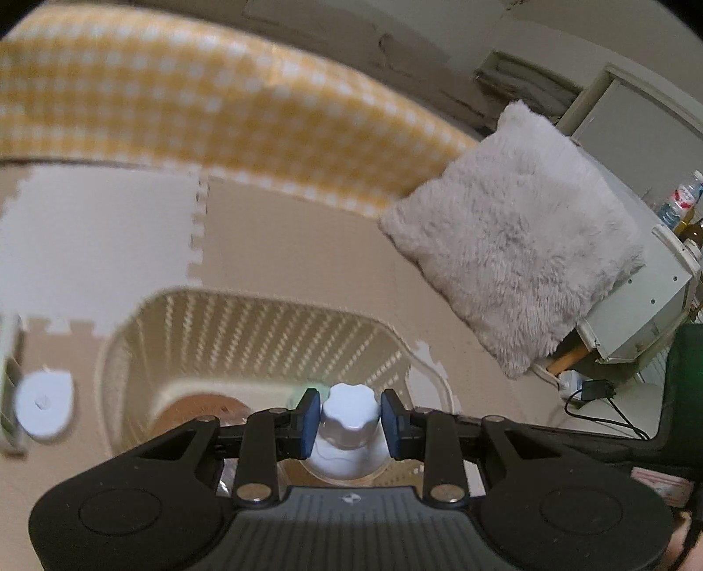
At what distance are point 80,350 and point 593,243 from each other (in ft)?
2.06

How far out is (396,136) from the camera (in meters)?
0.44

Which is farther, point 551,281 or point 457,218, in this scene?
point 457,218

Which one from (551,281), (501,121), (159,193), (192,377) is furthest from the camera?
(501,121)

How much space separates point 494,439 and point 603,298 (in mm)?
578

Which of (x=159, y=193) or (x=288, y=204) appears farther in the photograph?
(x=288, y=204)

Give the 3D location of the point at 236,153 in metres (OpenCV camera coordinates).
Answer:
(-0.167, -0.242, 0.413)

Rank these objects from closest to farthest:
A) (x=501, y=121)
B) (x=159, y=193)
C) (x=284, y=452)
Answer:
(x=284, y=452) → (x=159, y=193) → (x=501, y=121)

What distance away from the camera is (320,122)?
0.40 m

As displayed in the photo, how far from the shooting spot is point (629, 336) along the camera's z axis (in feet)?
1.38

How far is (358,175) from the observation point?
512 millimetres

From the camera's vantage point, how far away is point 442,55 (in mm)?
1495

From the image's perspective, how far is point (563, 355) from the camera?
56.6 centimetres

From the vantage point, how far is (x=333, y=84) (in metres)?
0.35

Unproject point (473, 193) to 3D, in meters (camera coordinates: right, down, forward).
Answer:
(0.193, -0.199, 0.461)

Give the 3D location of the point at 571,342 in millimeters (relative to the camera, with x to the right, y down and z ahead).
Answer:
(444, 45, 550)

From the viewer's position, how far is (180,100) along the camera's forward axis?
306 mm

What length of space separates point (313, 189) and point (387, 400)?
46.0cm

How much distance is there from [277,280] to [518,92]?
189.2 centimetres

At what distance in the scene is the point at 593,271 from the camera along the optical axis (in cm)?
39.1

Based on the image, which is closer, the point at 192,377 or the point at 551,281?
the point at 192,377

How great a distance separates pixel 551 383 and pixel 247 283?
0.58 metres

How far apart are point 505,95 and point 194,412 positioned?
219.0 cm
